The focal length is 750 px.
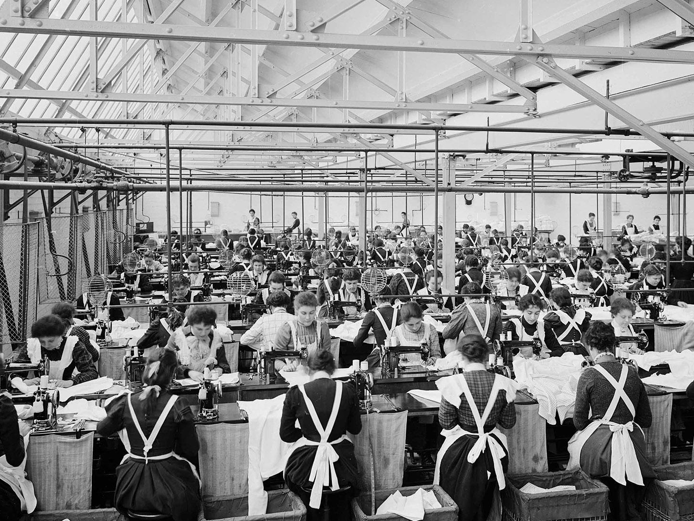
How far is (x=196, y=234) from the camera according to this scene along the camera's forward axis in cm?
1894

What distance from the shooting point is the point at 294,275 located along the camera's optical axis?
535 inches

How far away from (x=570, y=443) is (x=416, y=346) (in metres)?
1.71

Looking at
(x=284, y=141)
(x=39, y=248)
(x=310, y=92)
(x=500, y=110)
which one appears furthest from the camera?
(x=284, y=141)

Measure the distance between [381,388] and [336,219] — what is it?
994 inches

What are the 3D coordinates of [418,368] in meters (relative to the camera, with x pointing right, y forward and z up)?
(0.59, 6.12, -0.88)

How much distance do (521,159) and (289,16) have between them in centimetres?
1229

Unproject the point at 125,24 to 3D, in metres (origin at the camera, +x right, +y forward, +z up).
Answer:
(-1.23, 4.24, 1.32)

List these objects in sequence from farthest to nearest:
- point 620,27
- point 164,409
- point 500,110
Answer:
point 500,110 → point 620,27 → point 164,409

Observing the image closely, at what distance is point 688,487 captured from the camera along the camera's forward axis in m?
4.72

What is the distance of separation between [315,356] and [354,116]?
10858 millimetres

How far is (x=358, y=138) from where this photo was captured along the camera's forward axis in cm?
1473

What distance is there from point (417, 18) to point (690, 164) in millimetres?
3610

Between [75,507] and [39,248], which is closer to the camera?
[75,507]

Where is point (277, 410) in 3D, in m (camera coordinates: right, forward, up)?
(-0.44, 4.76, -0.95)

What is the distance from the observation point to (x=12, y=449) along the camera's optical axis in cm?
410

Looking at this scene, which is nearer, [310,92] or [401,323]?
[401,323]

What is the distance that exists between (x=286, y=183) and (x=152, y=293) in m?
3.51

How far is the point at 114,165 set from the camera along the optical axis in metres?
17.2

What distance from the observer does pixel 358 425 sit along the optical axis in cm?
450

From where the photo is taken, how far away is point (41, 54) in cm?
969

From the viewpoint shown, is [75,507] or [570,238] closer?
[75,507]

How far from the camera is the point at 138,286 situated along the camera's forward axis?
12.0m
